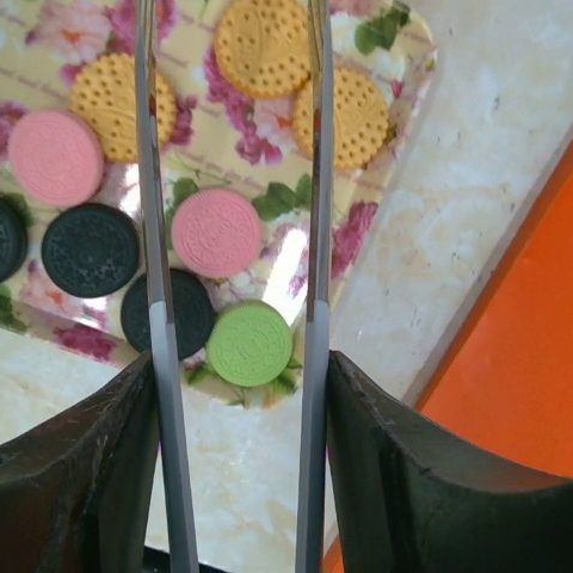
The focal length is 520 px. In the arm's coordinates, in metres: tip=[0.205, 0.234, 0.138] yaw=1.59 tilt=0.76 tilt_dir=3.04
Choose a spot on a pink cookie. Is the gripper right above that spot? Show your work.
Pink cookie: pixel (216, 233)
Going straight down, the gripper lands at: (224, 301)
Gap right in the picture ~ -0.003 m
Gap up in the picture ~ 0.035 m
Picture right, in the arm's axes = (cos(yaw), sin(yaw)) = (cos(1.59), sin(1.59)) = (-0.019, 1.000)
Picture up, in the arm's axes = (-sin(yaw), cos(yaw)) = (-1.000, -0.019)
Move = gap right * picture right + gap up * picture up = -0.003 * (-0.019, 1.000) + 0.035 * (-1.000, -0.019) = (-0.035, -0.004) m
Target = tip + move = (0.205, 0.234) + (-0.035, -0.004) = (0.170, 0.230) m
Length of the move = sqrt((-0.035)**2 + (-0.004)**2) = 0.035 m
Lined up (within 0.02 m)? 0.035 >= 0.02, so no
